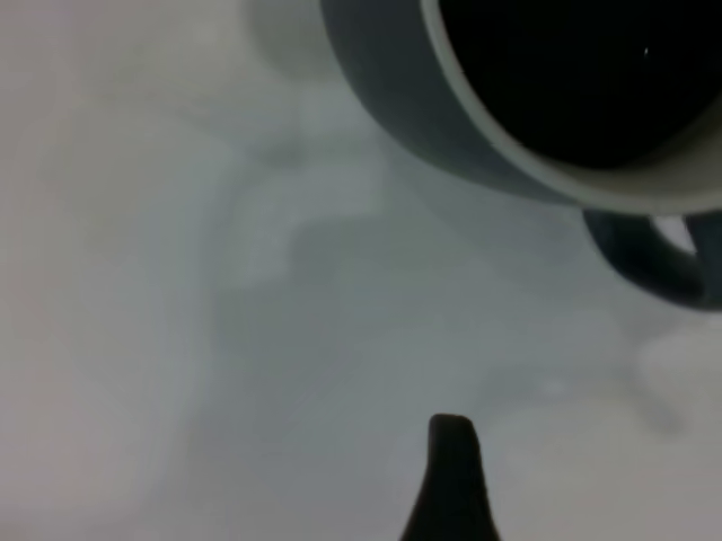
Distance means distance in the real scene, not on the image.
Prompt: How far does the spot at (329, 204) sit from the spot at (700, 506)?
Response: About 19.7 cm

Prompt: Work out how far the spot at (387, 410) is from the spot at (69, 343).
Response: About 10.4 cm

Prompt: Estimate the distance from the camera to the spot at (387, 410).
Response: About 23.5 cm

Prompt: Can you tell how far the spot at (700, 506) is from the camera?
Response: About 27.6 cm

